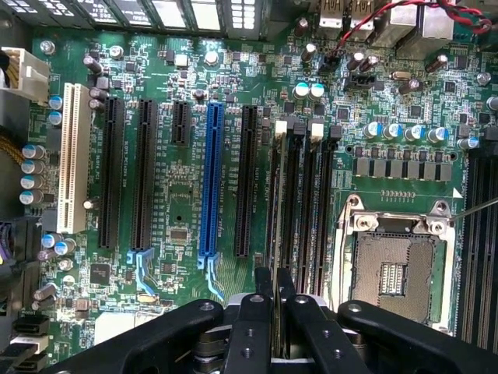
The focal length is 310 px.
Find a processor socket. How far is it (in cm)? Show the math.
Location: (393, 273)
Endpoints: (332, 259), (452, 266)
Apparent size = √((452 − 332)² + (266 − 259)²) = 120 px
True size ≈ 7.7 cm
Distance from the camera = focal length × true size / apparent size = 310 × 7.7 / 120 = 19.9 cm
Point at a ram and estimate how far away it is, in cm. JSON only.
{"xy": [272, 234], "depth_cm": 18.9}
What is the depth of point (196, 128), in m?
0.189
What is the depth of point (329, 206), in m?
0.187
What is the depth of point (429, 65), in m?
0.185
